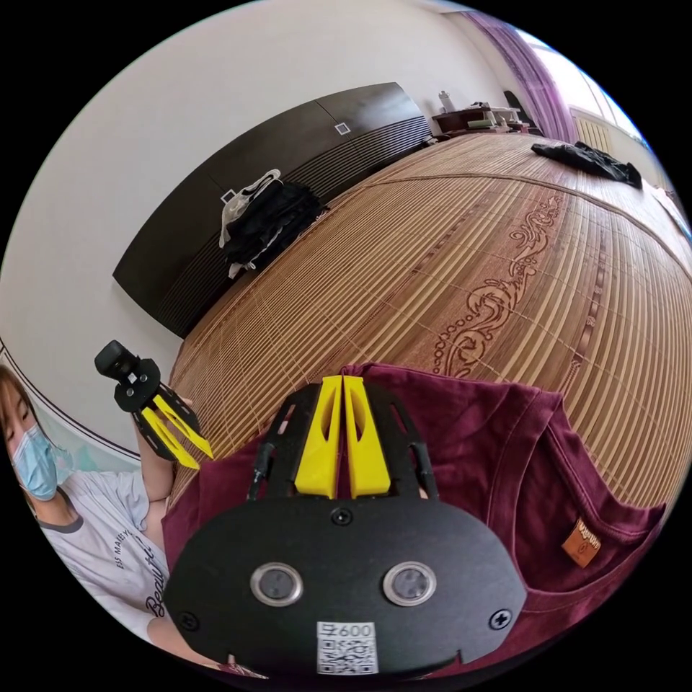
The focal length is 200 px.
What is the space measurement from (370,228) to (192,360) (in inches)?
32.52

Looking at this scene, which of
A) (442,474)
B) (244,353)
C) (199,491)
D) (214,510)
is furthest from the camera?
(244,353)

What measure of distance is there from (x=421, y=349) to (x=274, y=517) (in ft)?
0.68

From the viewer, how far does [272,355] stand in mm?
367

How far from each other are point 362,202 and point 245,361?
628mm

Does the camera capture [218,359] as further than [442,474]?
Yes

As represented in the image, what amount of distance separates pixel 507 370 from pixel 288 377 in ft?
0.95

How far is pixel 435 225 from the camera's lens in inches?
12.06

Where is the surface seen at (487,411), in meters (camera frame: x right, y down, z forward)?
(0.118, 0.045, 0.138)

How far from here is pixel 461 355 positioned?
18.3 centimetres

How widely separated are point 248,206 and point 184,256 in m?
0.76

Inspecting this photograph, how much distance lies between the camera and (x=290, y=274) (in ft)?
1.73

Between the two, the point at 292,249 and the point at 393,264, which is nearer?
the point at 393,264

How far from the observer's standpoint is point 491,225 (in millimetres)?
234

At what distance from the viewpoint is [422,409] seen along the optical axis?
17.6 cm

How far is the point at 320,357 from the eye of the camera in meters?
0.30

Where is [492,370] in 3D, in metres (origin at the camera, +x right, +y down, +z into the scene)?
(0.138, 0.013, 0.159)

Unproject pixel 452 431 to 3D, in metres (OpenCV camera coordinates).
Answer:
(0.091, 0.063, 0.149)

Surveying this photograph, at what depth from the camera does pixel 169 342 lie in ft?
3.40

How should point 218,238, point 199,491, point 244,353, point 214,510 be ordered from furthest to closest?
point 218,238
point 244,353
point 199,491
point 214,510

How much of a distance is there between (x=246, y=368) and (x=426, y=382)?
35.9 cm

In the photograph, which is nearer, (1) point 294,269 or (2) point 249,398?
(2) point 249,398

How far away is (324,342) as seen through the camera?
0.31m
